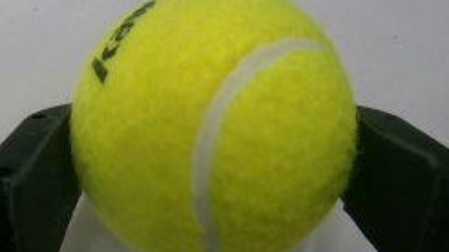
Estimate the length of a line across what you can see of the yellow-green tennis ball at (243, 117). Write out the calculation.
Actual span ≈ 6.0 cm
Endpoints: (78, 173), (348, 83)
Apparent span = √((348 − 78)² + (173 − 83)²) = 285 px
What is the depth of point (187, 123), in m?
0.070
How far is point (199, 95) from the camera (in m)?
0.070
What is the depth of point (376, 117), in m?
0.097
